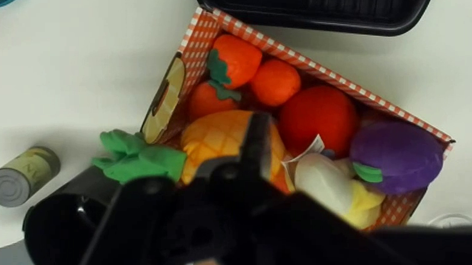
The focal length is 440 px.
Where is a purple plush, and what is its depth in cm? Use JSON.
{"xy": [395, 152], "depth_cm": 39.6}
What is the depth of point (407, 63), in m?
0.501
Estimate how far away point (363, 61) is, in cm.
49.9
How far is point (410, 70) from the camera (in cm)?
50.3
